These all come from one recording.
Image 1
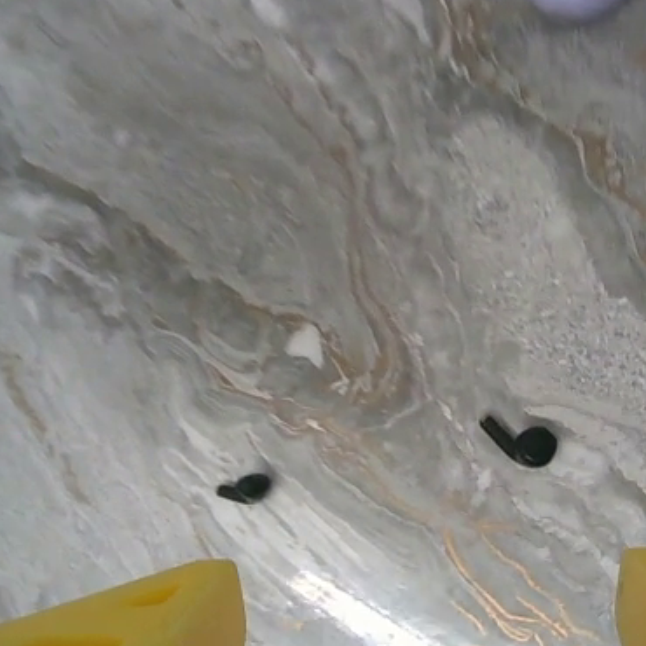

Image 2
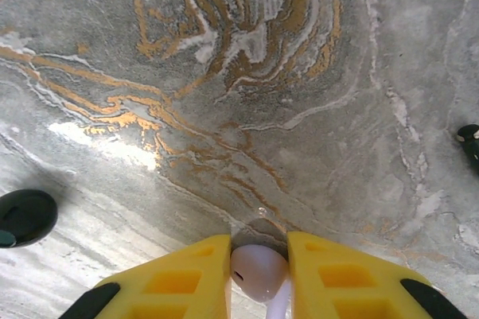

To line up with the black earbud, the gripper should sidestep left.
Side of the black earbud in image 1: right.
